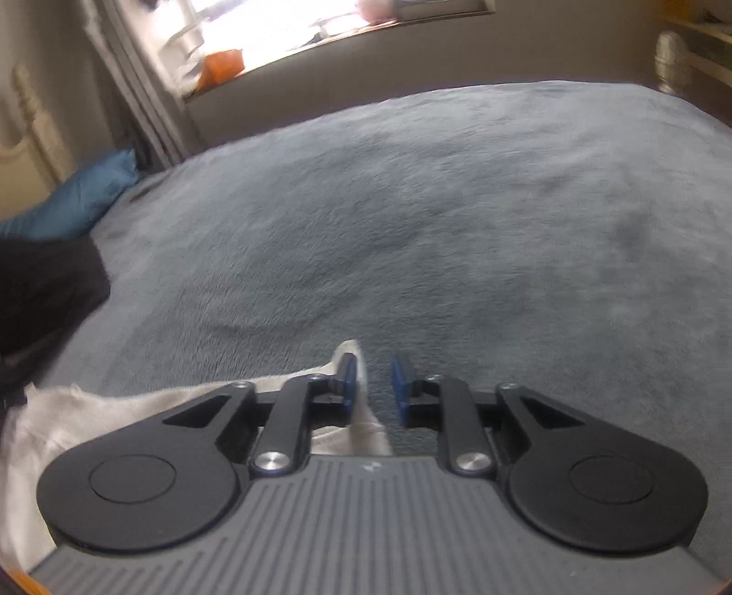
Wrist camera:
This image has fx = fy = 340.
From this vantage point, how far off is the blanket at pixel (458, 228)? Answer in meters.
0.245 meters
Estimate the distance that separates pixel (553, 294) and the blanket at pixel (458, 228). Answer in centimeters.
9.1 centimeters
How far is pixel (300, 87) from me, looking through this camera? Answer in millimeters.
1250 millimeters
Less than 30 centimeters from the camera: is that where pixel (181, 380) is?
Yes
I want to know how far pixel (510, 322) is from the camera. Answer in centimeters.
17.6 centimeters
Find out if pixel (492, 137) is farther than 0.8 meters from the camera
No
